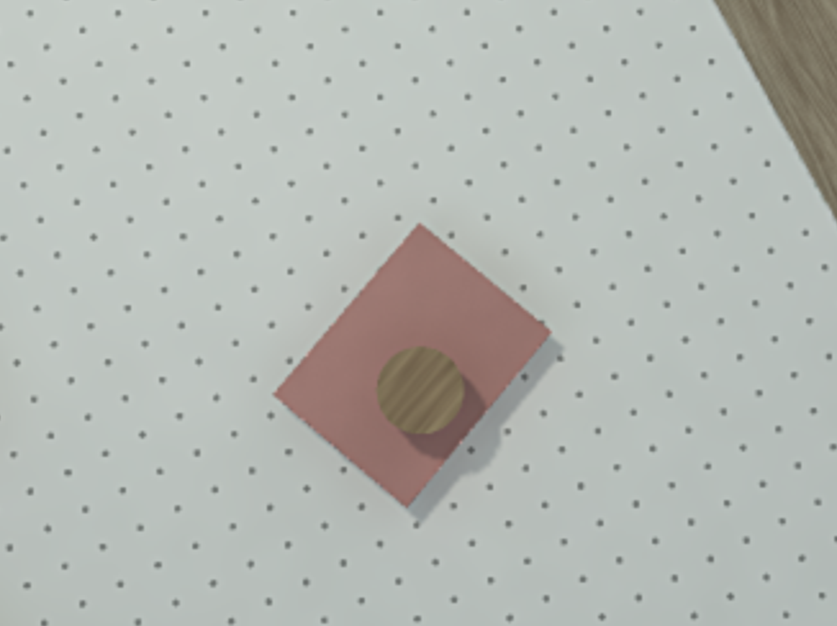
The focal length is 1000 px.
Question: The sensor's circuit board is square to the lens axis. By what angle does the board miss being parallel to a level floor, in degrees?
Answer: 6 degrees

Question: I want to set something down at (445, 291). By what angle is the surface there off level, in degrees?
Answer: 0 degrees

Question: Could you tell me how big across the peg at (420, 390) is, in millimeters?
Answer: 32 millimetres

